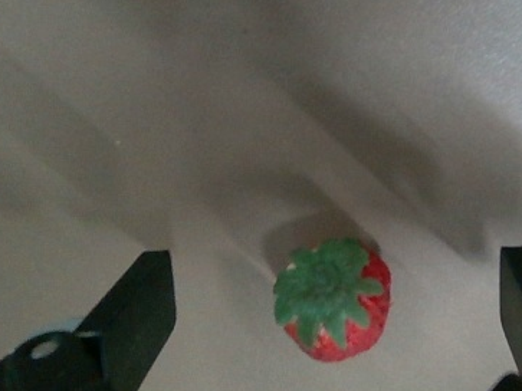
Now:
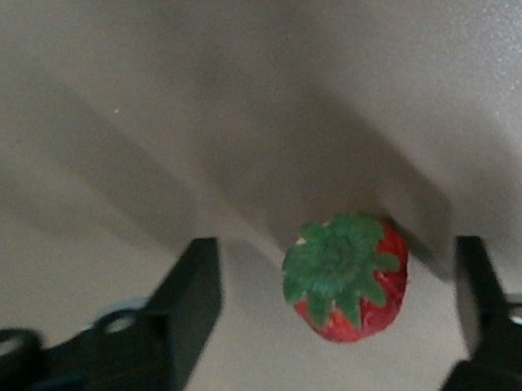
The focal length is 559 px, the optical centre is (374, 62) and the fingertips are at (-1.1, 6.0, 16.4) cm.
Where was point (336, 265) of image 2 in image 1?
[324, 289]
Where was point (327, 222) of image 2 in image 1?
[315, 248]
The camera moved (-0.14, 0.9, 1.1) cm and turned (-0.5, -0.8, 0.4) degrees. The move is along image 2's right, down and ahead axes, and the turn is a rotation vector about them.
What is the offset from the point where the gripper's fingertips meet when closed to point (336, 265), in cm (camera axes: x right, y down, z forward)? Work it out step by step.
Match in image 1: (324, 289)
Lens distortion: small
Without the rotation = (324, 289) rotated by (0.5, 0.8, -0.4) degrees = (334, 283)
Parallax in y = 283 - 265 = 18 px
Pixels from centre = 283 - 62 = 221 px
Depth = (focal length * move down - pixels from centre * move ahead) / parallax = (559 * 0.9 - 221 * 1.1) / 18 = (503.1 - 243.1) / 18 = 260 / 18 = 14.4 cm
Right of the camera = (x - centre x) * depth / focal length = (336 - 374) * 14.4 / 559 = -1.0 cm
Down from the camera = (y - centre y) * depth / focal length = (265 - 62) * 14.4 / 559 = 5.2 cm
From the fingertips = (right, down, depth) - fingertips = (-1.0, 5.2, 14.4) - (-1.1, 6.0, 16.4) = (0.1, -0.8, -2.0) cm
Would closing now pinch that exact spot? yes
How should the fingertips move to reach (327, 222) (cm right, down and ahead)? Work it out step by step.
Match in image 1: (315, 248)
Lens distortion: small
Without the rotation = (315, 248) rotated by (0.5, 0.8, -0.4) degrees = (324, 243)
Parallax in y = 243 - 222 = 21 px
Pixels from centre = 243 - 62 = 181 px
Depth = (focal length * move down - pixels from centre * move ahead) / parallax = (559 * 0.9 - 181 * 1.1) / 21 = (503.1 - 199.1) / 21 = 304 / 21 = 14.5 cm
Right of the camera = (x - centre x) * depth / focal length = (327 - 374) * 14.5 / 559 = -1.2 cm
Down from the camera = (y - centre y) * depth / focal length = (222 - 62) * 14.5 / 559 = 4.2 cm
From the fingertips = (right, down, depth) - fingertips = (-1.2, 4.2, 14.5) - (-1.1, 6.0, 16.4) = (-0.1, -1.8, -1.9) cm
Would closing now pinch that exact spot? no
